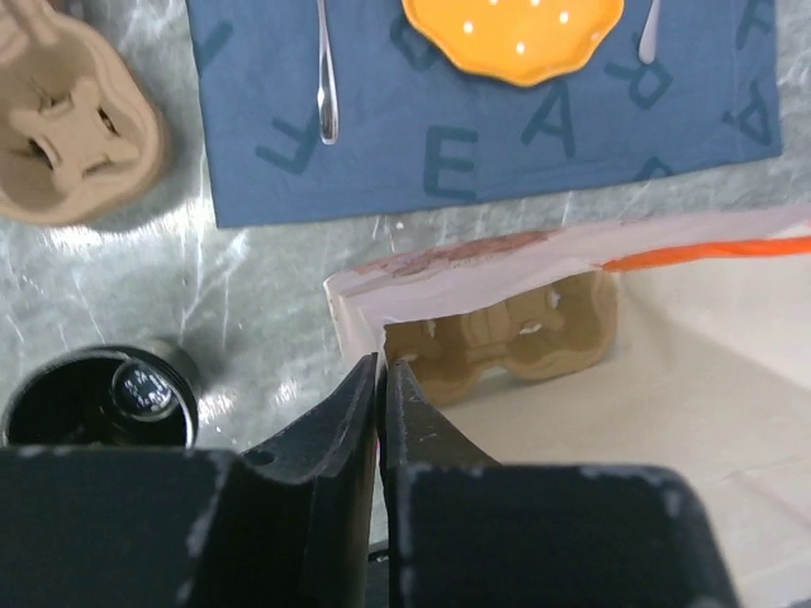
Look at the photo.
[request] Which edge of the spoon at (327,98), right or left as the camera sees it, should a person grab to hold it at the end nearest the gripper?
[reply] right
[request] Turn this photo upside down. Is the spoon at (327,98) then to the right or left of the gripper?
[reply] right
